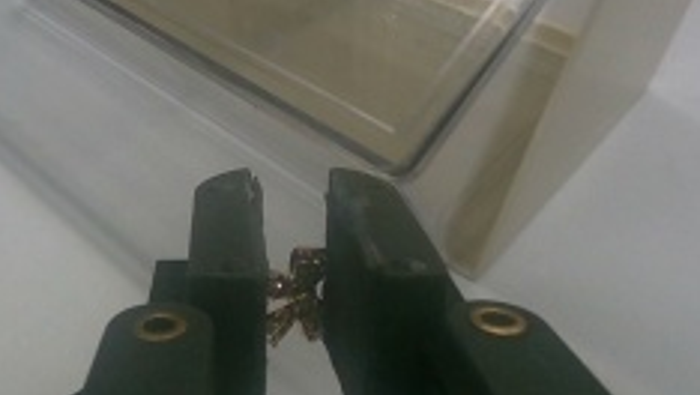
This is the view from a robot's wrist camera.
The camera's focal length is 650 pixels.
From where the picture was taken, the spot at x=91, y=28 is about 29.0 cm away.
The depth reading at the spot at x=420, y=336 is 8.1 cm.
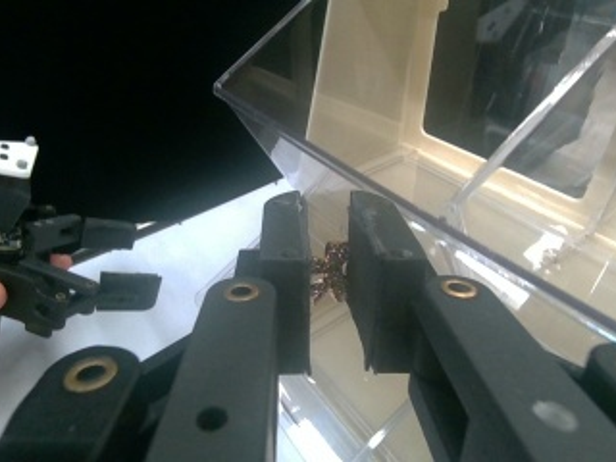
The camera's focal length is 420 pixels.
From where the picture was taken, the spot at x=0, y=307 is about 22.8 cm away.
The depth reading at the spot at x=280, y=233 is 8.9 cm.
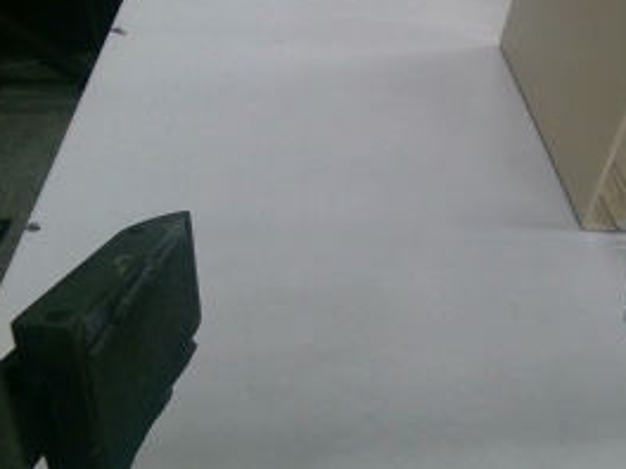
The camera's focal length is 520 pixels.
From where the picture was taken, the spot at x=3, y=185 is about 113.5 cm away.
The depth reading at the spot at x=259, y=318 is 15.3 cm.
